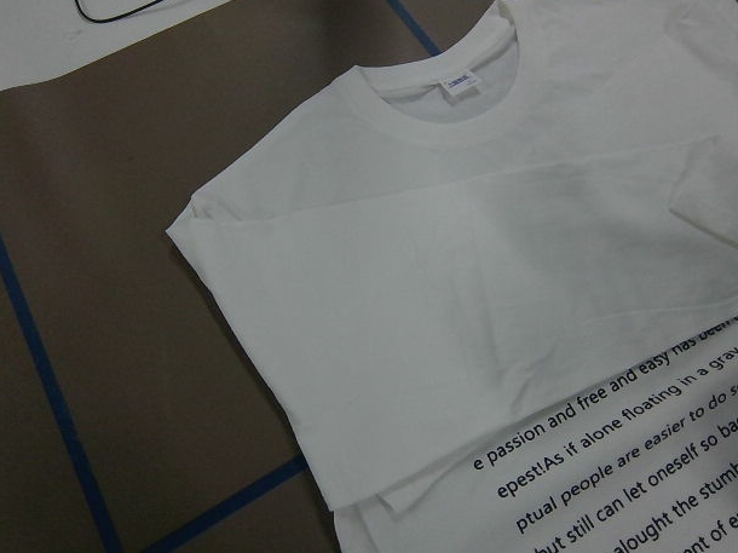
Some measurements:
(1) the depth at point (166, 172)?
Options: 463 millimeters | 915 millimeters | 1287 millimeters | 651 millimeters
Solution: 463 millimeters
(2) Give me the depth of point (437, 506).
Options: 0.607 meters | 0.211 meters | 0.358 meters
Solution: 0.358 meters
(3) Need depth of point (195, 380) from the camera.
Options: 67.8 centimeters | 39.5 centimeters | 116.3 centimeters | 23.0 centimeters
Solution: 39.5 centimeters
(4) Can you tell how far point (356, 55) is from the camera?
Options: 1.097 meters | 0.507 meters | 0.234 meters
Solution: 0.507 meters
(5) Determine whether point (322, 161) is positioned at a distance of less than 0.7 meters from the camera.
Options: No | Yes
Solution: Yes
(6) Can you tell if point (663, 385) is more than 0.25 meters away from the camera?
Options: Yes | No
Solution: Yes
